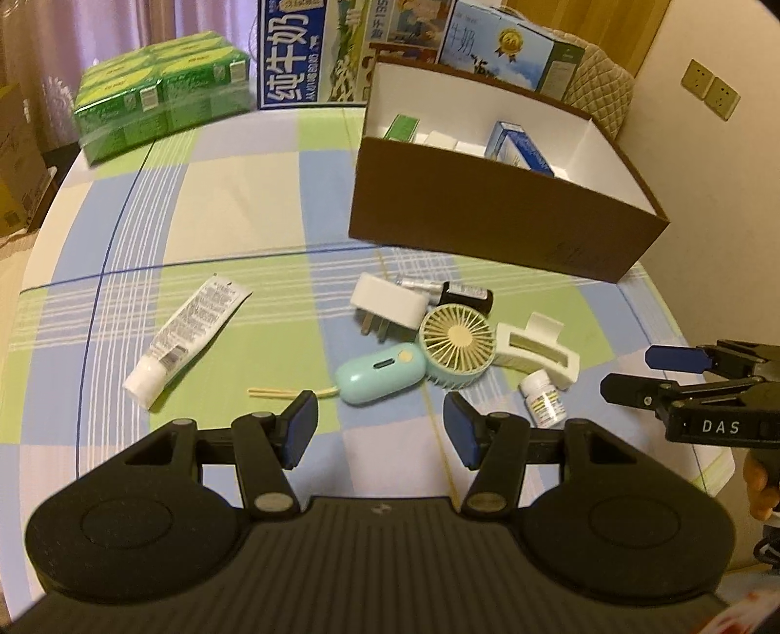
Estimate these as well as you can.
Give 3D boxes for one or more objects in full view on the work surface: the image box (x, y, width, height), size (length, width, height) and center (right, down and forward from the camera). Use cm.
- white tube: [123, 274, 129, 136], [13.4, 4.2, 2.7], [-16.4, 1.5, 25.6] cm
- small white bottle: [519, 369, 48, 59], [4.7, 2.4, 2.6], [12.5, 7.2, 28.2] cm

